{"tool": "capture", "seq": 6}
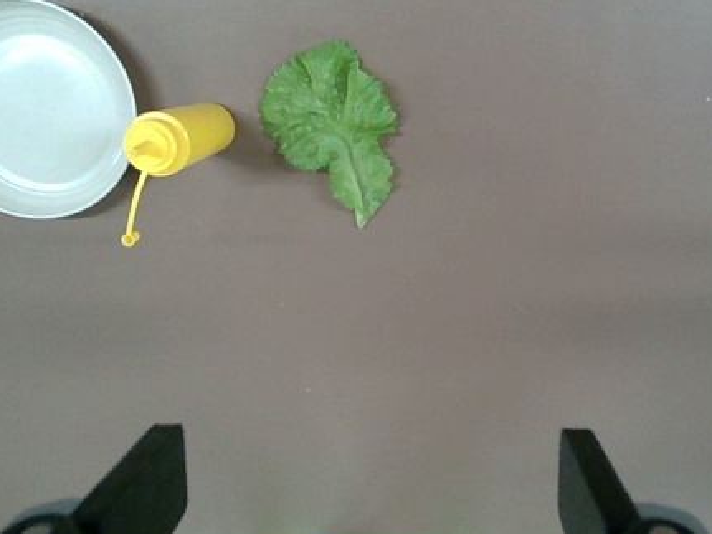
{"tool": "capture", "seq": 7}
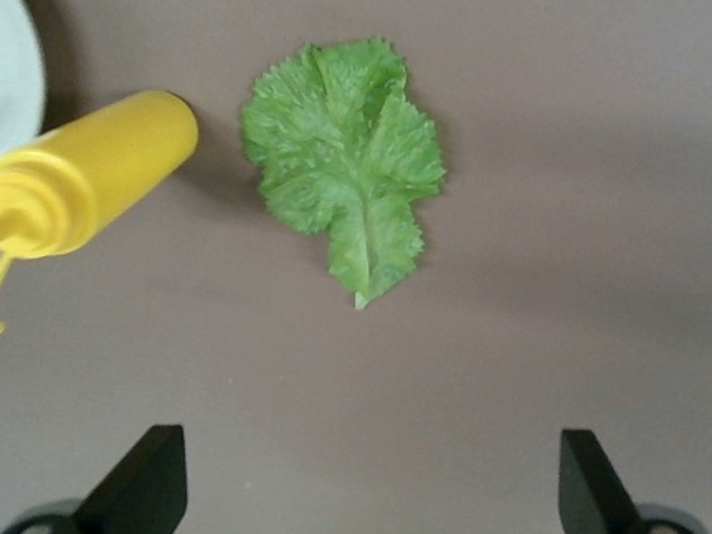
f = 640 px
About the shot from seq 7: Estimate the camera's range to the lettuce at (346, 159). 379 mm
